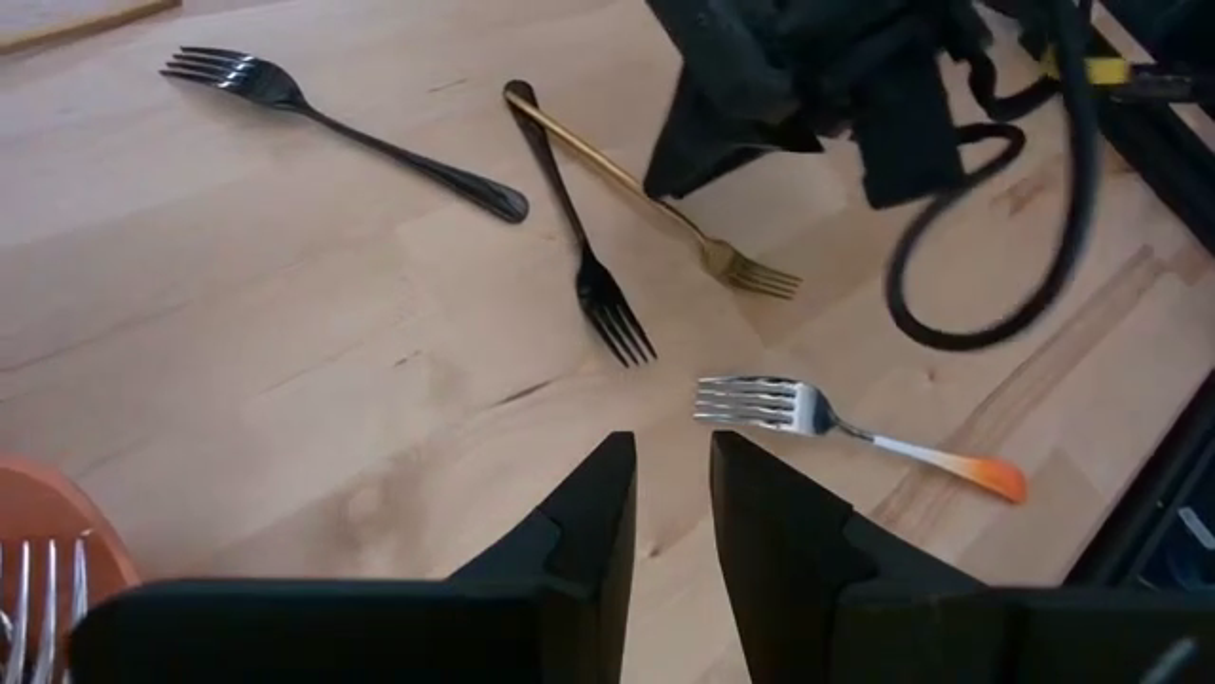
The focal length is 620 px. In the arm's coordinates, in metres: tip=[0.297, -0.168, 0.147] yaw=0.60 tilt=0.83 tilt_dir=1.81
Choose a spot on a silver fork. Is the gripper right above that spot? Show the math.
Silver fork: pixel (779, 405)
Spot straight below the gripper: (497, 545)
Error right in the image ≈ 0.120 m
Error up in the image ≈ 0.064 m
Image right, in the arm's axes = (cos(yaw), sin(yaw)) = (cos(0.60), sin(0.60)) = (0.825, 0.565)
Image up, in the arm's axes = (-sin(yaw), cos(yaw)) = (-0.565, 0.825)
Move = error right · image right + error up · image up = 0.120 · (0.825, 0.565) + 0.064 · (-0.565, 0.825) = (0.063, 0.121) m
New position = tip + move = (0.297, -0.168) + (0.063, 0.121) = (0.360, -0.047) m
Length of the move = √(0.063² + 0.121²) = 0.136 m
Lined up (within 0.02 m)? 0.136 ≥ 0.02, so no
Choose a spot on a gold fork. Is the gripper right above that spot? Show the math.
Gold fork: pixel (741, 272)
Spot straight below the gripper: (497, 545)
Error right in the image ≈ 0.120 m
Error up in the image ≈ 0.147 m
Image right, in the arm's axes = (cos(yaw), sin(yaw)) = (cos(0.60), sin(0.60)) = (0.825, 0.565)
Image up, in the arm's axes = (-sin(yaw), cos(yaw)) = (-0.565, 0.825)
Move = error right · image right + error up · image up = 0.120 · (0.825, 0.565) + 0.147 · (-0.565, 0.825) = (0.016, 0.189) m
New position = tip + move = (0.297, -0.168) + (0.016, 0.189) = (0.313, 0.021) m
Length of the move = √(0.016² + 0.189²) = 0.190 m
Lined up (within 0.02 m)? 0.190 ≥ 0.02, so no
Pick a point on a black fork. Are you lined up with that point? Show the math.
Black fork: pixel (224, 69)
Spot straight below the gripper: (497, 545)
Error right in the image ≈ -0.141 m
Error up in the image ≈ 0.201 m
Image right, in the arm's axes = (cos(yaw), sin(yaw)) = (cos(0.60), sin(0.60)) = (0.825, 0.565)
Image up, in the arm's axes = (-sin(yaw), cos(yaw)) = (-0.565, 0.825)
Move = error right · image right + error up · image up = -0.141 · (0.825, 0.565) + 0.201 · (-0.565, 0.825) = (-0.230, 0.086) m
New position = tip + move = (0.297, -0.168) + (-0.230, 0.086) = (0.067, -0.082) m
Length of the move = √((-0.230)² + 0.086²) = 0.246 m
Lined up (within 0.02 m)? 0.246 ≥ 0.02, so no
